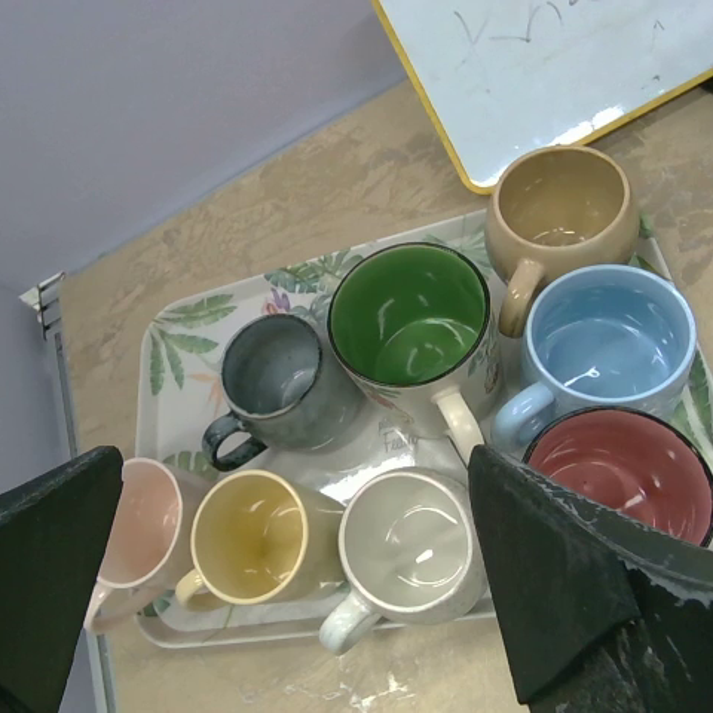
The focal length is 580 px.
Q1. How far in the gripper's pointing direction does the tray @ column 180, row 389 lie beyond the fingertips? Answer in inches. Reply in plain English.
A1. The gripper's remaining advance to be level with the tray @ column 180, row 389 is 10.4 in.

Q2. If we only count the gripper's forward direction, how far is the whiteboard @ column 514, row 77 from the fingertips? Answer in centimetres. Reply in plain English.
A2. The forward distance from the fingertips along the gripper's pointing direction to the whiteboard @ column 514, row 77 is 39.9 cm.

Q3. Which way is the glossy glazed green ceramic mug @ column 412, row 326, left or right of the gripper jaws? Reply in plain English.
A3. Relative to the end effector, the glossy glazed green ceramic mug @ column 412, row 326 falls on the right.

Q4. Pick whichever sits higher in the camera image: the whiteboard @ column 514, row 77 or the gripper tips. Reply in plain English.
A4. The whiteboard @ column 514, row 77 is higher in the camera image.

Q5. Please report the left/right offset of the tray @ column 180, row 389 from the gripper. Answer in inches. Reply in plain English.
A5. The left-right offset of the tray @ column 180, row 389 with respect to the end effector is 4.9 in left.

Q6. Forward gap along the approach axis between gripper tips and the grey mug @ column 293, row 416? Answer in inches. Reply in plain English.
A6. Only counting the approach direction, the grey mug @ column 293, row 416 is forward of the fingertip plane by 6.1 in.

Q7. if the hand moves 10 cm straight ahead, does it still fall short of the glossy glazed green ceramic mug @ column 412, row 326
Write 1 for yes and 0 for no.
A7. 1

